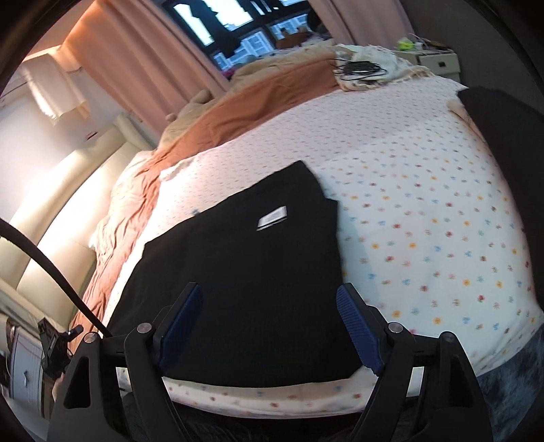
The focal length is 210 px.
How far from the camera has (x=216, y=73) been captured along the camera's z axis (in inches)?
51.73

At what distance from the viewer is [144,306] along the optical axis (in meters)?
0.332

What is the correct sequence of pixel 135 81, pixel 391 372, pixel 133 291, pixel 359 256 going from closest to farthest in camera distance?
pixel 391 372 → pixel 359 256 → pixel 133 291 → pixel 135 81

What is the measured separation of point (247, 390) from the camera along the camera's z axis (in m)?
0.199

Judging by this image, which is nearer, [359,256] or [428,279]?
[428,279]

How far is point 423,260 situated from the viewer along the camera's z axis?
192mm

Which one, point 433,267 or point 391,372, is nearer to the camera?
point 391,372

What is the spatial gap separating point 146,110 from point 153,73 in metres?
0.378

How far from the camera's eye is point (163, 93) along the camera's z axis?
4.559 feet

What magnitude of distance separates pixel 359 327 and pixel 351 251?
18.4 centimetres

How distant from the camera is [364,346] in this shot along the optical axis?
0.073m

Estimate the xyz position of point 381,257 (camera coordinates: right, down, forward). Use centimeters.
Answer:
(13.2, 3.0, 22.6)

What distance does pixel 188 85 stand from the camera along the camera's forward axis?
137.0 cm

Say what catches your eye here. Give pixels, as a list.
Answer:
- garment [245, 272]
- small white label [272, 219]

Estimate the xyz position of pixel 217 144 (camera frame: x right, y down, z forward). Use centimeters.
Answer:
(-23.6, -39.5, 88.8)

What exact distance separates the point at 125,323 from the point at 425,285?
487 mm

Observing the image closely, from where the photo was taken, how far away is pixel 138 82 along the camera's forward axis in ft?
4.132

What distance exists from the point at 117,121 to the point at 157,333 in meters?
2.014
